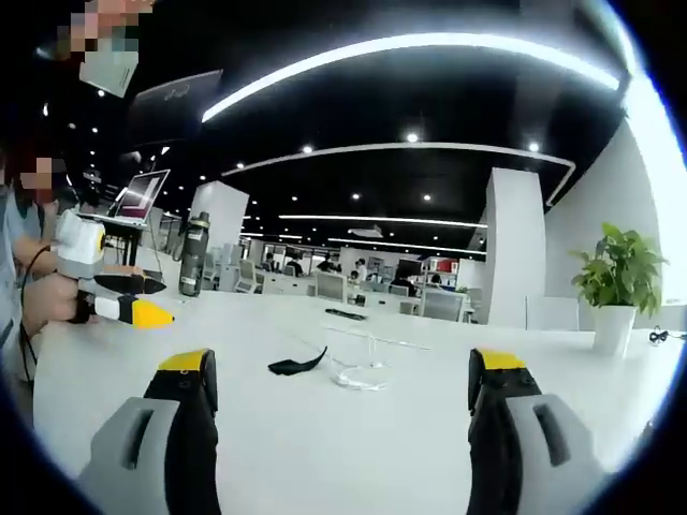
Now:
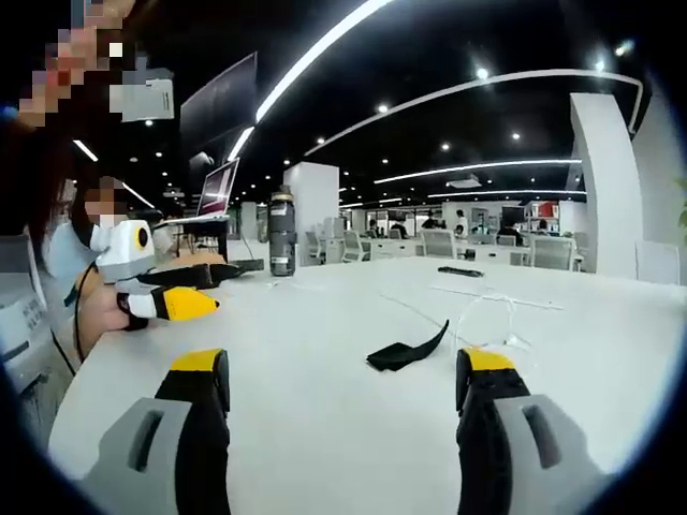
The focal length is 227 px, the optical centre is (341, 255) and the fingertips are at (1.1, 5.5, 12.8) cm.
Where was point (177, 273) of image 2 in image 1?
[118, 278]
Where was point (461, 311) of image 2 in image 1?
[337, 343]
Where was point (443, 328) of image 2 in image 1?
[322, 352]
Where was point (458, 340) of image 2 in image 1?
[333, 362]
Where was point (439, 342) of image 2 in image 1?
[319, 362]
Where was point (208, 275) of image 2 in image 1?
[142, 287]
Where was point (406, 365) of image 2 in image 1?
[296, 373]
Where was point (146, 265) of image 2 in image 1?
[96, 268]
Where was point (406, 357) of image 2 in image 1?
[296, 368]
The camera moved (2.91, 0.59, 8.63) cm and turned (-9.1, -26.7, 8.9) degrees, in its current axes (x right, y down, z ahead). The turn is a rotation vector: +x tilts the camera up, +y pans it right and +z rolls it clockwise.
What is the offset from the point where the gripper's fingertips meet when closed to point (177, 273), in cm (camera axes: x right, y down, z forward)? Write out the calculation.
Same point in image 1: (118, 278)
Lens distortion: too large to triangulate
Estimated depth: about 23.4 cm
Right of the camera: about -20.9 cm
Down from the camera: about 2.3 cm
From the fingertips = (right, down, depth) - fingertips = (-20.9, 2.3, 23.4) - (1.1, 5.5, 12.8) = (-22.0, -3.2, 10.6) cm
Between the fingers? no
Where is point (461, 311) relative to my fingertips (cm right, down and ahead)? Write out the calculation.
Same point in image 1: (337, 343)
Lens distortion: too large to triangulate
Estimated depth: about 30.4 cm
Right of the camera: about 18.2 cm
Down from the camera: about 8.6 cm
From the fingertips = (right, down, depth) - fingertips = (18.2, 8.6, 30.4) - (1.1, 5.5, 12.8) = (17.1, 3.1, 17.6) cm
Between the fingers? no
